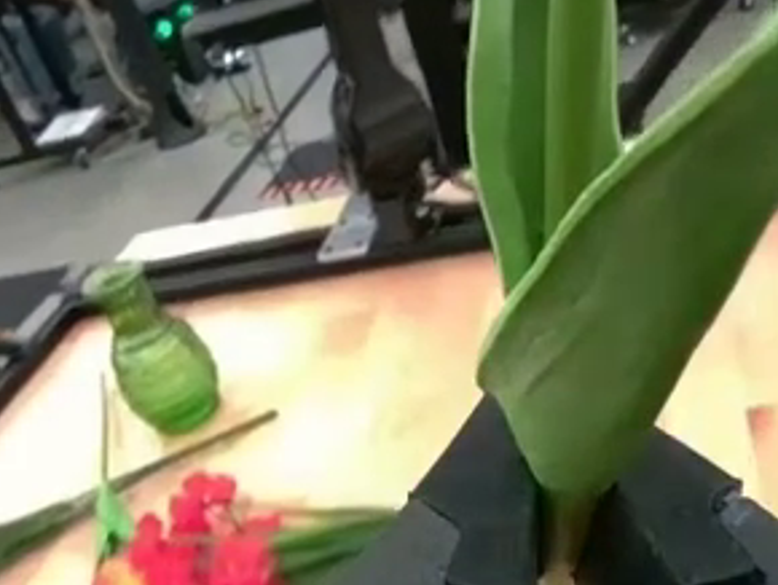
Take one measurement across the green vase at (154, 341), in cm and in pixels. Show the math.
Physical size ≈ 13.7 cm
Edges: (127, 263), (186, 432)
Apparent size = √((186 − 127)² + (432 − 263)²) = 179 px
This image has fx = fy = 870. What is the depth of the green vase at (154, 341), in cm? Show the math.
Depth = focal length × physical size / apparent size = 870 × 13.7 / 179 = 66.6 cm
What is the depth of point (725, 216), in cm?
7.3
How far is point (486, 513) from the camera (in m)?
0.070
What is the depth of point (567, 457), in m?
0.086
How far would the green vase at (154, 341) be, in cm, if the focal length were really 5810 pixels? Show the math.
Depth = focal length × physical size / apparent size = 5810 × 13.7 / 179 = 444.7 cm
